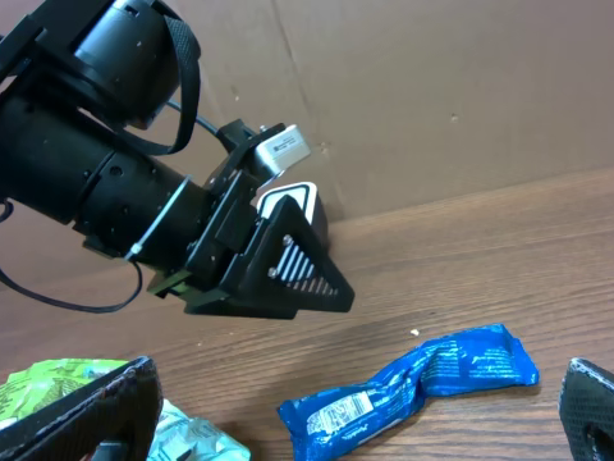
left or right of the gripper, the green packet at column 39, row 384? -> left
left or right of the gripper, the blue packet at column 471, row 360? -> right
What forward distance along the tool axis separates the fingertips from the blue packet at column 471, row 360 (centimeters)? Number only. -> 16.1
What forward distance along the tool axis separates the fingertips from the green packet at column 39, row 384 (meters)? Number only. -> 0.213
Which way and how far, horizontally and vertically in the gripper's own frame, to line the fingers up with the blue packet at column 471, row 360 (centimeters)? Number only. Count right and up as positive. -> (8.1, -13.9)
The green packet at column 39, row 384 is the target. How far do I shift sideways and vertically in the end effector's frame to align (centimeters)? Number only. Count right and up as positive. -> (-29.8, -21.9)
